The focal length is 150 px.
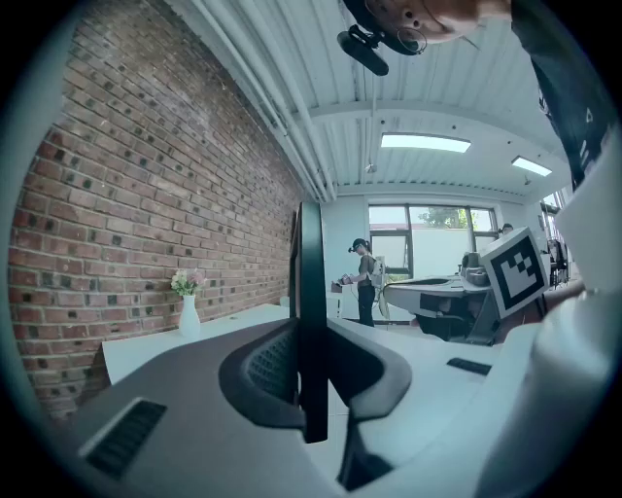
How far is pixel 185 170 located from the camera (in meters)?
0.617

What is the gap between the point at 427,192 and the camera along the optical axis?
272.6 centimetres

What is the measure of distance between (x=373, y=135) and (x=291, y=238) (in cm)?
197.9

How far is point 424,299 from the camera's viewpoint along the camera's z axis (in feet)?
0.457

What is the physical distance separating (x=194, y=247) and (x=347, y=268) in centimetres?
275.9

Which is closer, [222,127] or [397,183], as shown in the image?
[222,127]

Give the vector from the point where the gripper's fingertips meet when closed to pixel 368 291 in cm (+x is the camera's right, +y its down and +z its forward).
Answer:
(76.1, 53.2, 174.1)

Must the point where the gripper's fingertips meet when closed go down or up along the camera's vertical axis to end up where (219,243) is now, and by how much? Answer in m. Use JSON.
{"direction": "up", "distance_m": 0.080}

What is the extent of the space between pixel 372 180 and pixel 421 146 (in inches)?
63.66

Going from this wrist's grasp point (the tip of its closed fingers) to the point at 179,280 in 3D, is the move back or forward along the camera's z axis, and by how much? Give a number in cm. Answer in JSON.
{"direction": "forward", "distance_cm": 40.9}

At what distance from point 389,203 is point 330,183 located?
167.1 centimetres

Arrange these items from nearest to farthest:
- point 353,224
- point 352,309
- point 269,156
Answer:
point 269,156, point 352,309, point 353,224

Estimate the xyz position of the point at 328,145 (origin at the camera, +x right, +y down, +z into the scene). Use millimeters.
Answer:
(268, -1635, 2076)

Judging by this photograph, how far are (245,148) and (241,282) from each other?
1.145 m

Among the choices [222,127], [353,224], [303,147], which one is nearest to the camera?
[222,127]

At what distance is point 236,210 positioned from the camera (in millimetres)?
1053

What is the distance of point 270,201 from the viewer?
5.013 feet

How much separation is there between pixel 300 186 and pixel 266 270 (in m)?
1.607

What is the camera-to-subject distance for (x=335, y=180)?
2978 mm

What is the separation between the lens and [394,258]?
123.48 inches

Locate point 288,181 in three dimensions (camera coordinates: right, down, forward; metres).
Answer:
(-0.321, -0.922, 1.939)

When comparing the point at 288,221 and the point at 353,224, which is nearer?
the point at 288,221

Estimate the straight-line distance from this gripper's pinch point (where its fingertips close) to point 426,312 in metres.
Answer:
0.131

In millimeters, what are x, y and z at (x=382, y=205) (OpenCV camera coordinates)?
(1715, -1009, 3281)

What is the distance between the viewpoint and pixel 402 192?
2868 millimetres

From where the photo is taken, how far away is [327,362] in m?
0.086

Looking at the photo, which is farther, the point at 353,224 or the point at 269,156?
the point at 353,224
